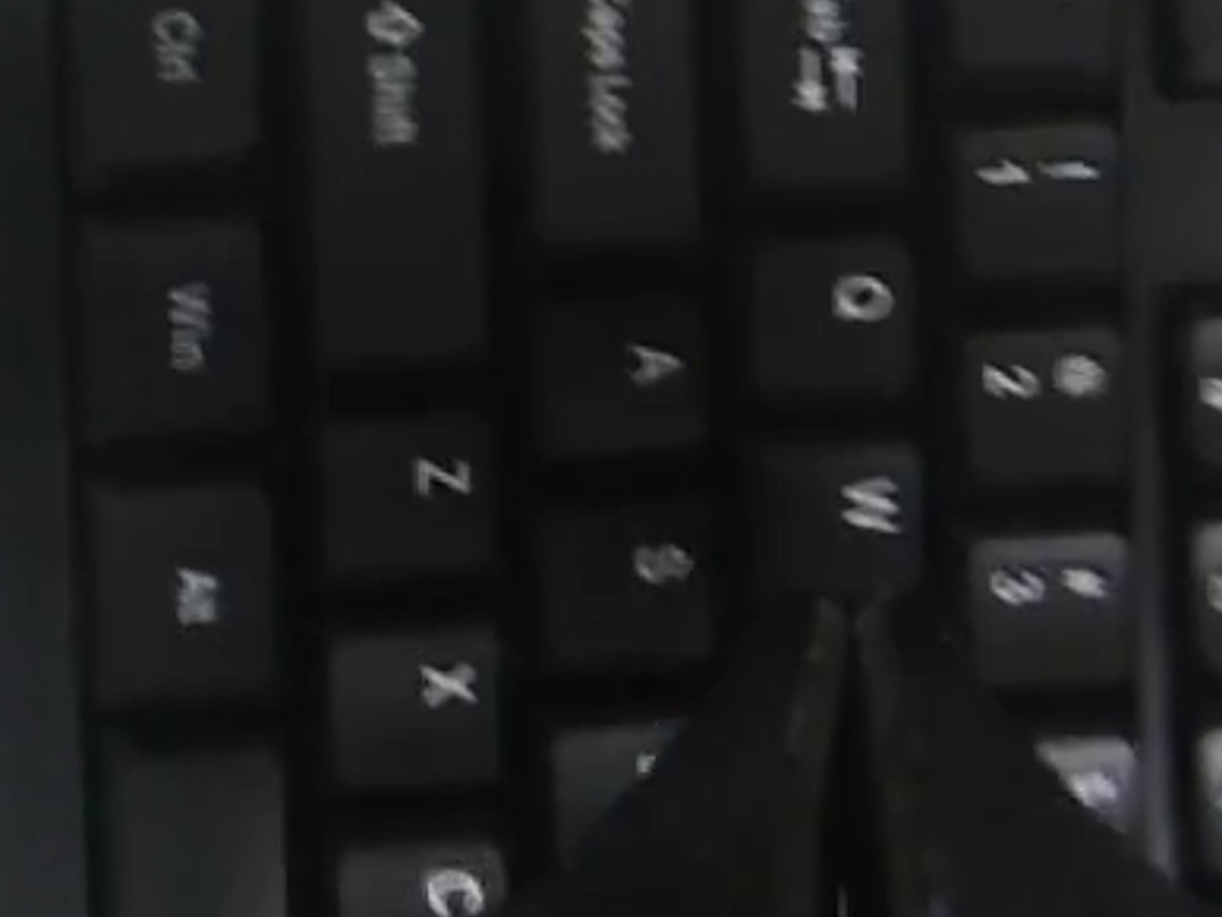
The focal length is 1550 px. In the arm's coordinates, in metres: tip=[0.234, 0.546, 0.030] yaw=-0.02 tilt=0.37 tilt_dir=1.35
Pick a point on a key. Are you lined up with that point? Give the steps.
Key: pixel (385, 7)
Where the gripper would land: (823, 728)
Offset right in the picture ≈ -0.040 m
Offset up in the picture ≈ 0.063 m
Picture right, in the arm's axes = (cos(yaw), sin(yaw)) = (cos(-0.02), sin(-0.02)) = (1.000, -0.020)
Picture up, in the arm's axes = (-sin(yaw), cos(yaw)) = (0.020, 1.000)
Move = offset right * picture right + offset up * picture up = -0.040 * (1.000, -0.020) + 0.063 * (0.020, 1.000) = (-0.039, 0.064) m
Goal = tip + move = (0.234, 0.546) + (-0.039, 0.064) = (0.195, 0.610) m
Distance to move = sqrt((-0.039)^2 + 0.064^2) = 0.075 m
Lined up (within 0.02 m)? 0.075 >= 0.02, so no
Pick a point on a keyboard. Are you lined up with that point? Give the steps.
Keyboard: pixel (458, 291)
Where the gripper would land: (823, 728)
Offset right in the picture ≈ -0.034 m
Offset up in the picture ≈ 0.038 m
Picture right, in the arm's axes = (cos(yaw), sin(yaw)) = (cos(-0.02), sin(-0.02)) = (1.000, -0.020)
Picture up, in the arm's axes = (-sin(yaw), cos(yaw)) = (0.020, 1.000)
Move = offset right * picture right + offset up * picture up = -0.034 * (1.000, -0.020) + 0.038 * (0.020, 1.000) = (-0.033, 0.039) m
Goal = tip + move = (0.234, 0.546) + (-0.033, 0.039) = (0.201, 0.585) m
Distance to move = sqrt((-0.033)^2 + 0.039^2) = 0.051 m
Lined up (within 0.02 m)? 0.051 >= 0.02, so no
